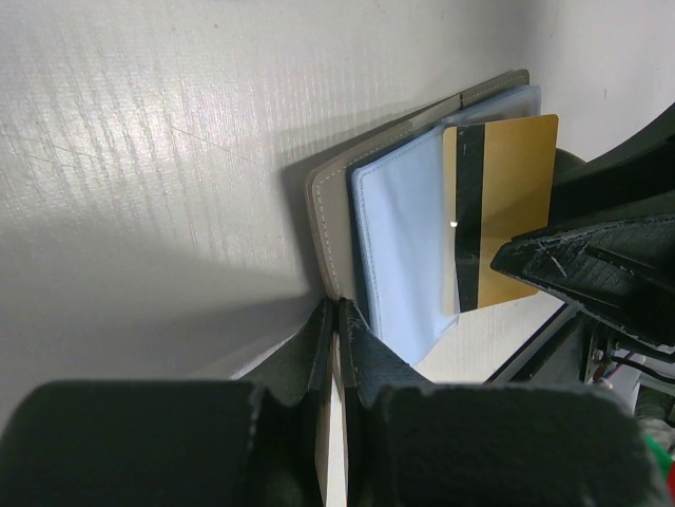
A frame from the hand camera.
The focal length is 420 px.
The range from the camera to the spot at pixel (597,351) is 43.6 cm.
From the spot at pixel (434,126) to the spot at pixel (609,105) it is 25.6 cm.
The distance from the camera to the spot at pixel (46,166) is 8.5 cm.
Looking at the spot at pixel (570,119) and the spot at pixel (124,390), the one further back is the spot at pixel (570,119).
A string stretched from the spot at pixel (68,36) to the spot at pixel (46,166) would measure 2.7 cm.
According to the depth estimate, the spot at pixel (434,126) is 16.3 cm from the camera.
